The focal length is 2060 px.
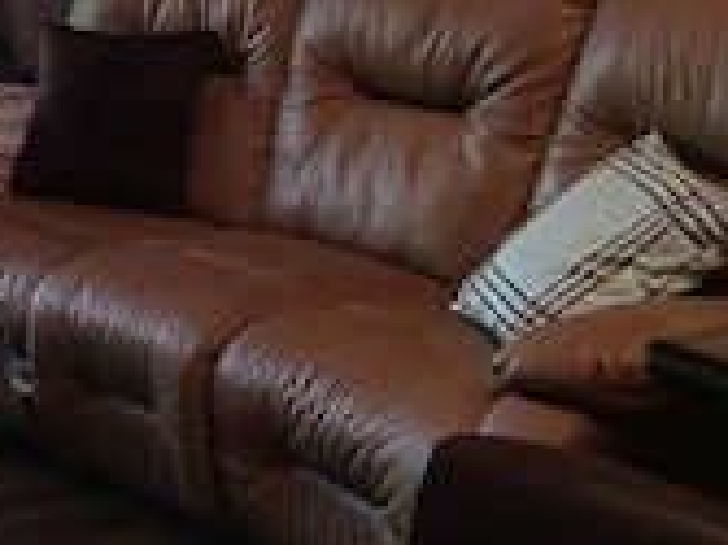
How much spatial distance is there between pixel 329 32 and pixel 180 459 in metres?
1.01

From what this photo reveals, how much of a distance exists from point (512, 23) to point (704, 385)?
109 cm

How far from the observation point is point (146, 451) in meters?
3.55

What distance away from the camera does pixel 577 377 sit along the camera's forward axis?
294 cm

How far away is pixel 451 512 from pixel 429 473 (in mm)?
66

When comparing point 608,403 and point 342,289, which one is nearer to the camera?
point 608,403

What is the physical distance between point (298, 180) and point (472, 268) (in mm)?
481

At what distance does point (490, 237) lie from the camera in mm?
3694

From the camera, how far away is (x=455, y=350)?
3266 mm

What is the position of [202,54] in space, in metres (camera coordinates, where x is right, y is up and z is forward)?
(-0.33, 0.45, 4.21)

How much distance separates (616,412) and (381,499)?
0.37 metres

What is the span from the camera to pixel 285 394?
3251mm

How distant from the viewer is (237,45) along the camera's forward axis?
4.24 metres

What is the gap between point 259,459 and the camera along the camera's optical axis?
132 inches

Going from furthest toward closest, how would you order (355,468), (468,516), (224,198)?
1. (224,198)
2. (355,468)
3. (468,516)

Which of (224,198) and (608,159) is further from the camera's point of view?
(224,198)

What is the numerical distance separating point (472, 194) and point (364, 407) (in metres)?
0.71

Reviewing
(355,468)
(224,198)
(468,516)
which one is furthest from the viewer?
(224,198)

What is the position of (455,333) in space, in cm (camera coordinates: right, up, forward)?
(14, -10, 336)

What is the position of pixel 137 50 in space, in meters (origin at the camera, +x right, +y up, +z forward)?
(-0.46, 0.45, 4.19)

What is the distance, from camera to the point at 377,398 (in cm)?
313

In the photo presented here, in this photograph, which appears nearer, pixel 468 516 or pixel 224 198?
pixel 468 516

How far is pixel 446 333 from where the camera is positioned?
11.0 ft
